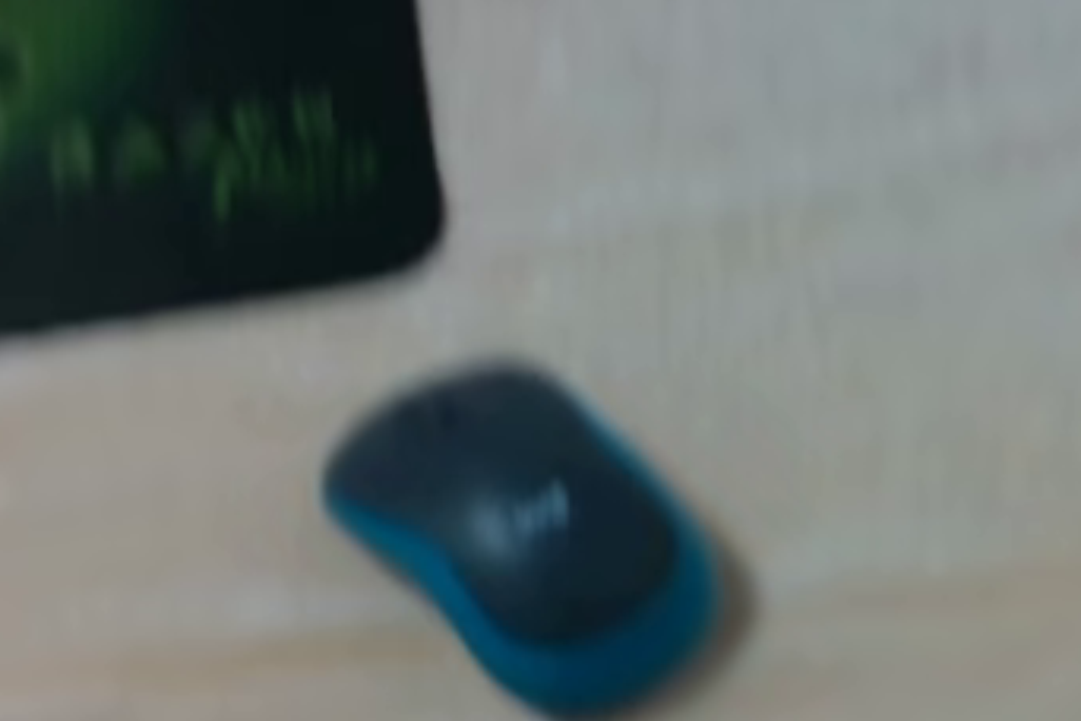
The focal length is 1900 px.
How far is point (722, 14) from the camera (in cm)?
51.3
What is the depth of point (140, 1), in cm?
51.9
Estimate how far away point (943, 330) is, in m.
0.445
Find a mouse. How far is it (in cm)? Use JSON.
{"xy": [491, 485], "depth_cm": 38.0}
